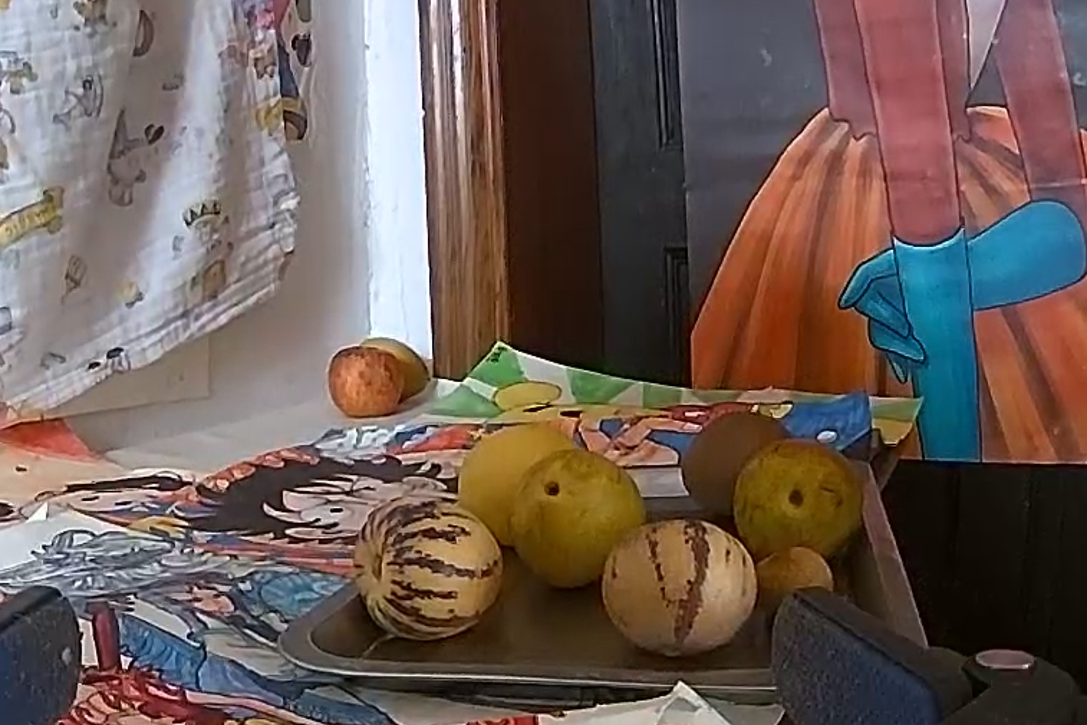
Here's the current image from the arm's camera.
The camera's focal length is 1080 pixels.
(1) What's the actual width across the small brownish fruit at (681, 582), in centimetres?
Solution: 5.0 cm
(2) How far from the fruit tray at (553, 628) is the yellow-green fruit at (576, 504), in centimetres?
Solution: 5.0 cm
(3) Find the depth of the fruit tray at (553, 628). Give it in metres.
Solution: 0.373 m
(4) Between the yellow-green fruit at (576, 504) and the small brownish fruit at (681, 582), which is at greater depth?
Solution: the yellow-green fruit
